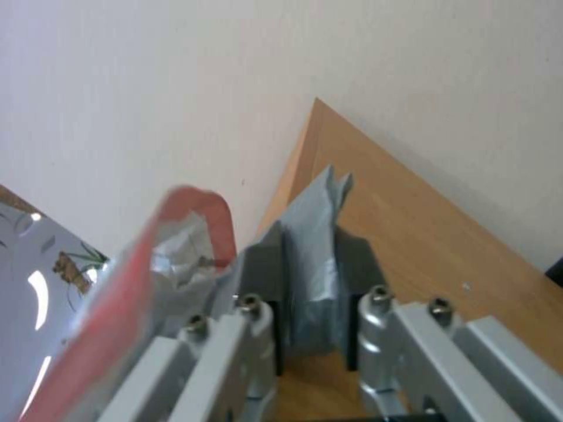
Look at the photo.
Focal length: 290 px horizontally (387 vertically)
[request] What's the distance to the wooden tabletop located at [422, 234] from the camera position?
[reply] Roughly 0.257 m.
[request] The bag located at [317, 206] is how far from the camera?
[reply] Roughly 0.130 m.
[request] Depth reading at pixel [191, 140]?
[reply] Roughly 0.458 m.
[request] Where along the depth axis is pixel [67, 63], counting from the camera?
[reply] Roughly 0.441 m.
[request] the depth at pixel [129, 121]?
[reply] Roughly 0.463 m.
